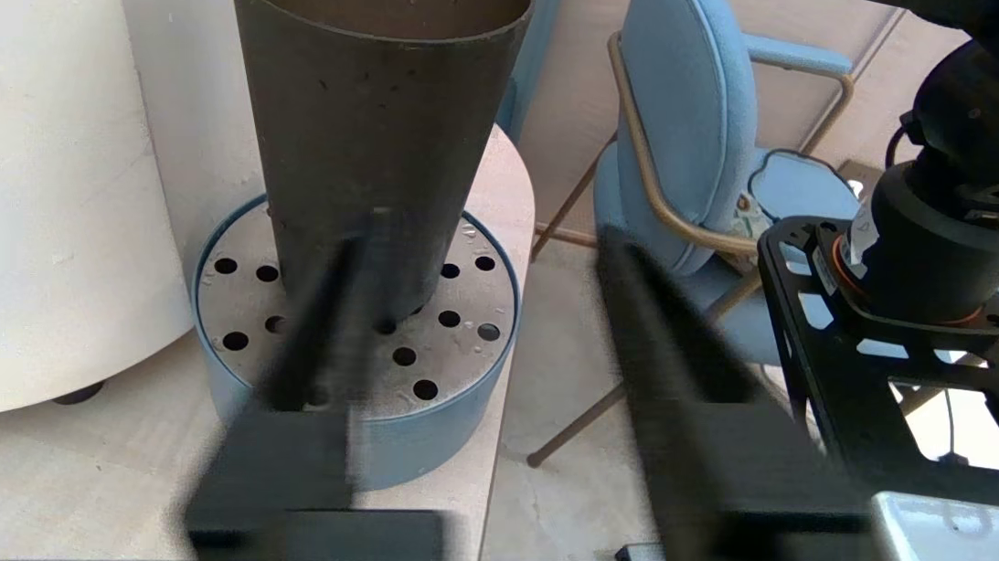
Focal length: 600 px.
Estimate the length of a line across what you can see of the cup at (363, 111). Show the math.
Physical size ≈ 6.5 cm
Endpoints: (246, 72), (482, 152)
Size in pixels = √((482 − 246)² + (152 − 72)²) = 249 px
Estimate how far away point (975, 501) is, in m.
0.296
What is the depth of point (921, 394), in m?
0.355
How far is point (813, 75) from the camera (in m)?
1.071
